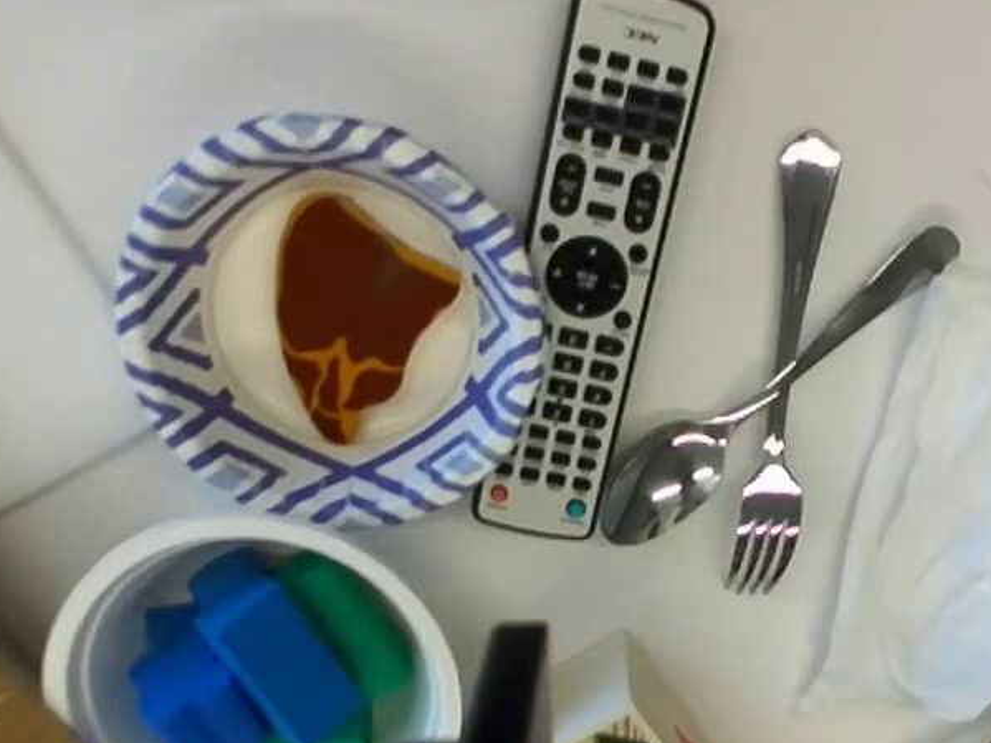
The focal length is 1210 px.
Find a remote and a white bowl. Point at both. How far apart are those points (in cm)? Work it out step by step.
Remote: at (596, 280), depth ≈ 44.5 cm
White bowl: at (62, 661), depth ≈ 44.4 cm
Offset in the image plane ≈ 24.0 cm
Depth offset = 44.5 − 44.4 = 0.1 cm
Total distance = √(offset in the image plane² + depth offset²) = √(24.0² + 0.1²) = 24.0 cm
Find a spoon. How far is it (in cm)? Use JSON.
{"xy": [664, 482], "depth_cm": 49.2}
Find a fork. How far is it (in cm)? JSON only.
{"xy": [770, 517], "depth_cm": 50.7}
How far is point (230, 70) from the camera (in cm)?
42.8
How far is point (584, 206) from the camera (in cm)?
43.5
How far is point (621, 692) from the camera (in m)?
0.484
